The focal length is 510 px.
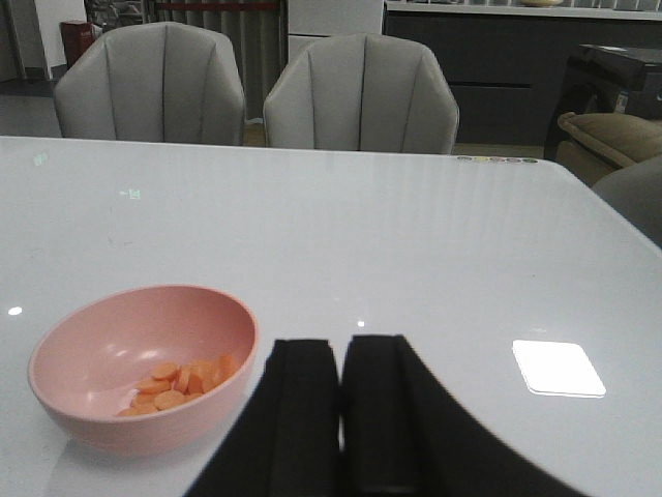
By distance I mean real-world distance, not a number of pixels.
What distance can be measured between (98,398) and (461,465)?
0.330m

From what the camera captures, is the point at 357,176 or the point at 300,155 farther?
the point at 300,155

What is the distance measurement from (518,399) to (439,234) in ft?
0.886

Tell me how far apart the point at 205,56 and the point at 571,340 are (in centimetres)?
115.0

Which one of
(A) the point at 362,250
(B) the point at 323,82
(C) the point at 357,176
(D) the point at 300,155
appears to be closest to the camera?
(A) the point at 362,250

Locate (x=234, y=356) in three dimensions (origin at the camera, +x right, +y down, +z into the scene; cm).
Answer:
(-6.8, 8.7, 37.0)

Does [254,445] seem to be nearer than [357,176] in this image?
Yes

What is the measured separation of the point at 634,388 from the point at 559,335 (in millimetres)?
70

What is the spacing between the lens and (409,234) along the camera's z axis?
610 mm

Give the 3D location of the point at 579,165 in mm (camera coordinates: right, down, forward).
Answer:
(718, -203, 1463)

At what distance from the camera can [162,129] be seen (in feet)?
4.545

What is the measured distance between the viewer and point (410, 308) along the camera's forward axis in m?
0.470

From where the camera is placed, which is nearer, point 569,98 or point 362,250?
point 362,250

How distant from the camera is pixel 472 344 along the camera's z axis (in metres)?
0.425

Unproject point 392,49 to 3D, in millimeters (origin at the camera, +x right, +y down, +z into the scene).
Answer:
(161, -466, 1274)

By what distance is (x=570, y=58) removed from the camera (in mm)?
2011

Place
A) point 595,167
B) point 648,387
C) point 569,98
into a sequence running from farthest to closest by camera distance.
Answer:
point 569,98 → point 595,167 → point 648,387

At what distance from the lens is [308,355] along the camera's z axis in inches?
4.29

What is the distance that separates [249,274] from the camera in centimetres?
51.4

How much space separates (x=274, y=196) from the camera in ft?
2.325

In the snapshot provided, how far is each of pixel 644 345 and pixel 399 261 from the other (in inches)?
9.10

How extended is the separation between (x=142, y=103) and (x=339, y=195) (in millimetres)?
861

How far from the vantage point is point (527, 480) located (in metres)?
0.067
